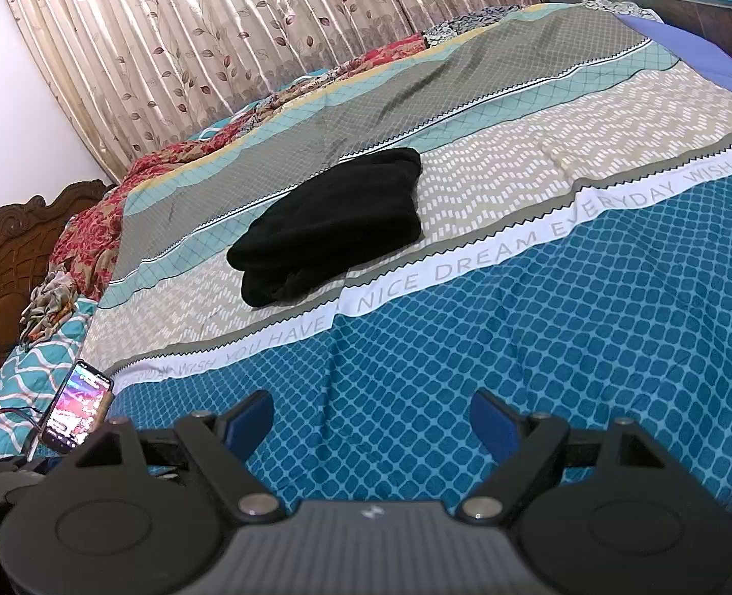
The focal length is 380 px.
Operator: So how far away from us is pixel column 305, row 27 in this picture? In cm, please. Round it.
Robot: around 109 cm
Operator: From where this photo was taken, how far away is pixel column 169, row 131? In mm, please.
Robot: around 1337 mm
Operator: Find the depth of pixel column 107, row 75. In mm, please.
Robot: around 1177 mm
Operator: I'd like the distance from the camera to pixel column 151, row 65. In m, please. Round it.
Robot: around 1.17 m
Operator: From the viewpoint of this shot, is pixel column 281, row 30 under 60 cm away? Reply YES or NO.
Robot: NO
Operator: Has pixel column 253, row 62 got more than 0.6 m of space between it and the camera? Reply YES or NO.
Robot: YES
